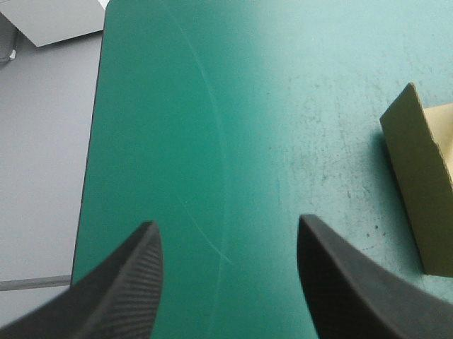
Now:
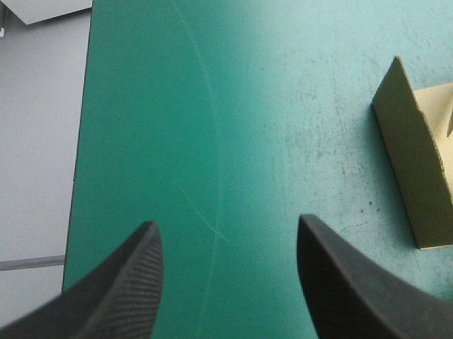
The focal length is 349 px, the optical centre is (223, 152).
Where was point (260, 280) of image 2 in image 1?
[266, 305]
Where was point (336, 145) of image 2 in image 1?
[341, 168]
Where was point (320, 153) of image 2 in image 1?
[325, 176]
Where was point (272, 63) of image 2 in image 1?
[276, 87]
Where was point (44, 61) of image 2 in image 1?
[52, 82]
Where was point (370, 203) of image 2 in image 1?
[376, 227]
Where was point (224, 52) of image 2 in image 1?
[229, 76]
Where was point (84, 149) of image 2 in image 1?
[91, 170]
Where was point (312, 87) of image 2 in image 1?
[316, 111]
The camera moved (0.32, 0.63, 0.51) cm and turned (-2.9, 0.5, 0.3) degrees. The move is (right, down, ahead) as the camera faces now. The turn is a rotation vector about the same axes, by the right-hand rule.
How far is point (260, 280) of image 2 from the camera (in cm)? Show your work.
Match in image 1: (266, 305)
Lens distortion: small
Without the rotation = (266, 305) rotated by (2.9, -0.5, -0.3) degrees = (263, 284)
Parallax in y = 284 - 280 = 4 px, too small to triangulate
Depth by eye ≈ 38.8 cm
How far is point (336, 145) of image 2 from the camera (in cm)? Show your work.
Match in image 1: (341, 168)
Lens distortion: small
Without the rotation = (341, 168) rotated by (2.9, -0.5, -0.3) degrees = (338, 150)
Parallax in y = 150 - 145 = 5 px, too small to triangulate
Depth by eye ≈ 42.0 cm
